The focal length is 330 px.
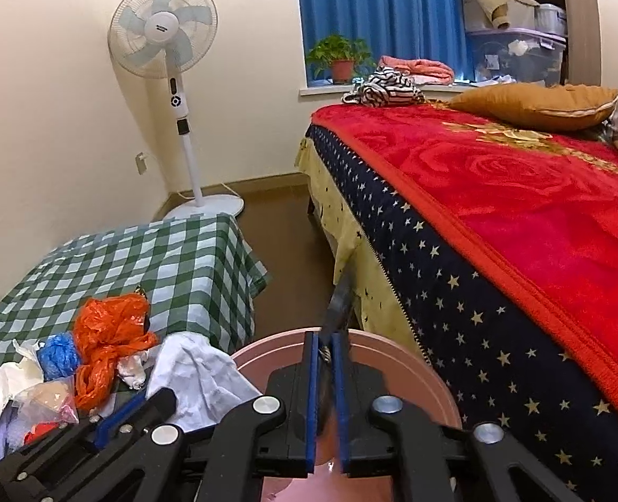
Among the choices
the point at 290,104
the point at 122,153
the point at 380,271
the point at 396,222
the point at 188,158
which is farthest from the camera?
the point at 290,104

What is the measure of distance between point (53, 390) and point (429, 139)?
1.998 ft

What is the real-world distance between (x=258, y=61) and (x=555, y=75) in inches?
76.87

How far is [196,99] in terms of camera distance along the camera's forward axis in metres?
1.399

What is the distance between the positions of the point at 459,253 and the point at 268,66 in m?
1.485

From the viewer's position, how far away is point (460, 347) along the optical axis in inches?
9.47

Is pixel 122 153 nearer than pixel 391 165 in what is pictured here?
No

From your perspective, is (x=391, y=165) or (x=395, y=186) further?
(x=391, y=165)

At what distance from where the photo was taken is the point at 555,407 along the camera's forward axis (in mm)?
129

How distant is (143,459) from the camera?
0.055 metres

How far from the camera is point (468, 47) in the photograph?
1.914 metres

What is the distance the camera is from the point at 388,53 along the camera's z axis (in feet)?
6.325

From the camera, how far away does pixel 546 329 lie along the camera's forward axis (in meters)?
0.153

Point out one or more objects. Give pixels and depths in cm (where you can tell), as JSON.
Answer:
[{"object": "white paper", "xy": [195, 377], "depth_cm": 19.6}, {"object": "dark snack wrapper", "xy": [342, 305]}, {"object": "basin", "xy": [419, 366], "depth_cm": 30.0}]

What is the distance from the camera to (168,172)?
5.138 ft

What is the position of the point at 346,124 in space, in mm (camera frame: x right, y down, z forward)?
(83, -289, 706)

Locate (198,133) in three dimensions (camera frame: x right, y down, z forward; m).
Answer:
(-0.546, -0.583, 1.486)

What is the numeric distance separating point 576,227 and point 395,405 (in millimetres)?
263
